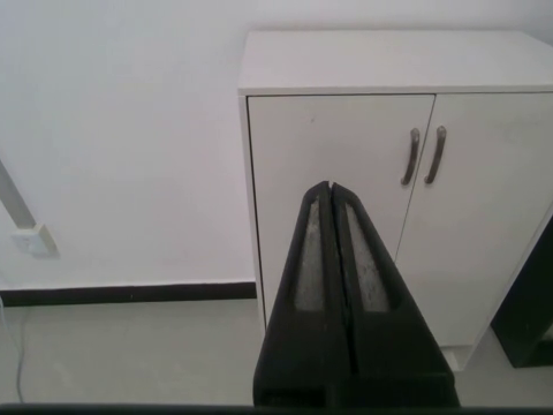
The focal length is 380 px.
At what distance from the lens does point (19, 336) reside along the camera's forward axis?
3.795 ft

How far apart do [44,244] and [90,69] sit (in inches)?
20.40

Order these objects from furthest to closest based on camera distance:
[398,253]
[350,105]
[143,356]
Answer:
[143,356], [398,253], [350,105]

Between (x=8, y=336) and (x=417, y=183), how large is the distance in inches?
48.35

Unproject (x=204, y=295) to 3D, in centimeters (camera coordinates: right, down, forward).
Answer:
(-22.4, 27.6, 120.1)

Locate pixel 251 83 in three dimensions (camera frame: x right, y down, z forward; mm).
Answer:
(-31, -161, 498)

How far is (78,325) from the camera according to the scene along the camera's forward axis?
3.845ft

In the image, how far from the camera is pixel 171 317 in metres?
1.178

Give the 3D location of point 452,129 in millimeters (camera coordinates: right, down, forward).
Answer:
(258, -114, 543)

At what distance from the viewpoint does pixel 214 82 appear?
2.613ft

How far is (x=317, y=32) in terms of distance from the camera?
2.309ft

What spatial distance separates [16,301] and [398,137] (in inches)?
48.78

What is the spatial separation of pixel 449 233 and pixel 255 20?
54.2cm

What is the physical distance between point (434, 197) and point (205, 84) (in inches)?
20.00

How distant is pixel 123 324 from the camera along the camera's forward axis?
3.834 feet

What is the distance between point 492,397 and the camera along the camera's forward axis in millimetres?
985

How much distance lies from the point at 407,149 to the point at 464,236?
0.800ft

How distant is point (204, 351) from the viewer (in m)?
1.101

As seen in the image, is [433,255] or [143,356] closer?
[433,255]

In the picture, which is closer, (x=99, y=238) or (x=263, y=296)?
(x=263, y=296)

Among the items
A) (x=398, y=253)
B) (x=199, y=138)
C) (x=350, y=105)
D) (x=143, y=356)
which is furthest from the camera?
(x=143, y=356)

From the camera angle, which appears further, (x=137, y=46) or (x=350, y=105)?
(x=137, y=46)

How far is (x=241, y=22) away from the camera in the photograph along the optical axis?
28.71 inches
